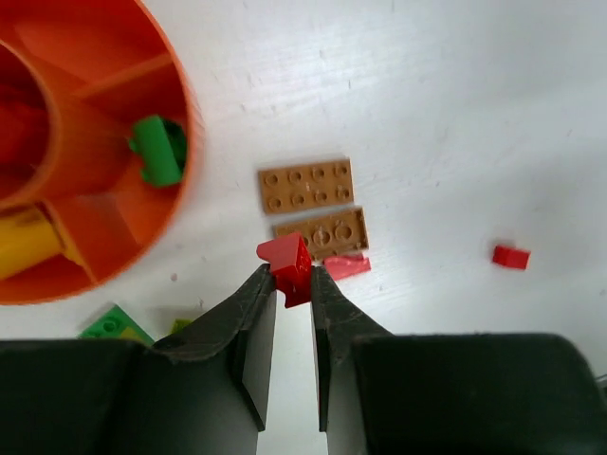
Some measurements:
- Not the pixel distance, the real one: how far is the spot at pixel column 131, row 202 from the spot at pixel column 424, row 193? Give it in millimeters. Number only.
= 204
- How much further from the lens than the spot at pixel column 98, row 382 is the spot at pixel column 423, row 332? Give it in millimeters. Number only.
= 273
- Depth estimate for the spot at pixel column 131, row 202, please. Give it in millimeters. Number only.
= 222
- Do you think the spot at pixel column 137, row 24 or the spot at pixel column 450, row 205 is closer to the camera?
= spot at pixel column 137, row 24
- Let me know the depth of the spot at pixel column 263, row 47. Give it in millimeters. Number only.
= 243
- How far from the camera would you say the spot at pixel column 424, row 193 is? Give it in millimeters. Number only.
= 282
- How much distance lies between the spot at pixel column 137, row 24 and the spot at pixel column 263, row 47, point to point? Give it in millimeters. Number only.
= 94
